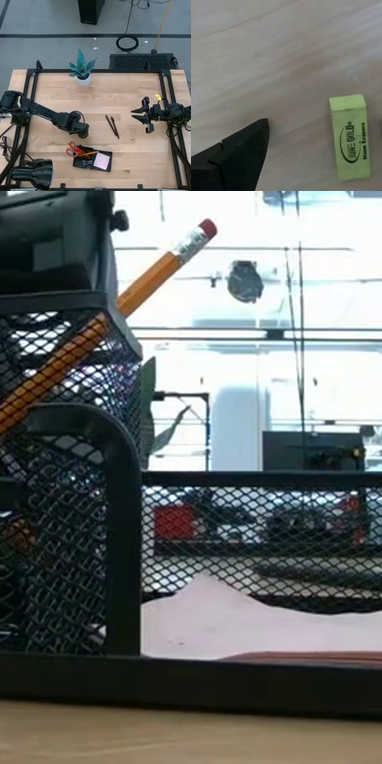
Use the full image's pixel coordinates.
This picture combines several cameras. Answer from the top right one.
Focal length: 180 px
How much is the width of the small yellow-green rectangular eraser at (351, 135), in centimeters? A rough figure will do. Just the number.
2

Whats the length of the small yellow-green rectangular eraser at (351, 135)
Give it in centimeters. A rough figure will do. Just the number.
5

